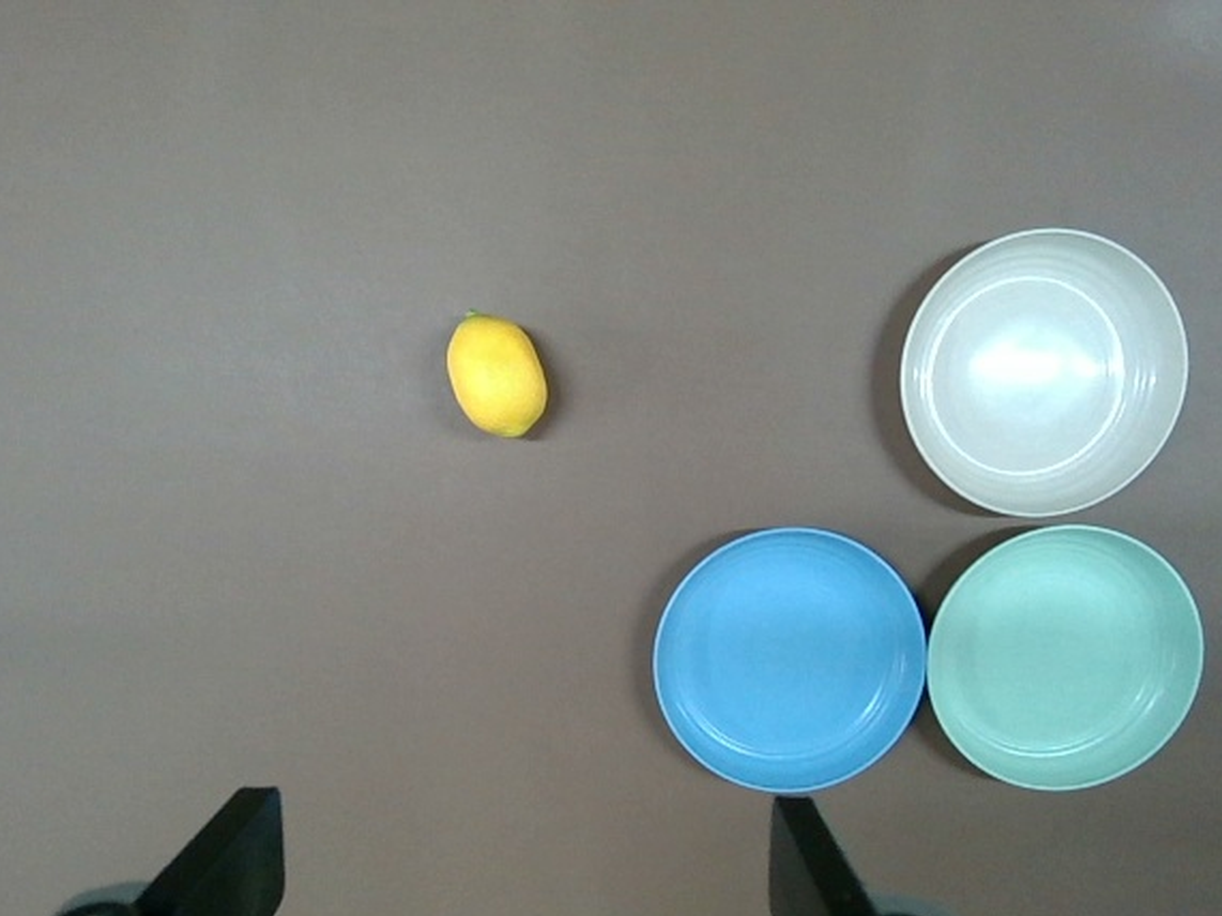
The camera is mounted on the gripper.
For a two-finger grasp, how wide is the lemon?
about 0.059 m

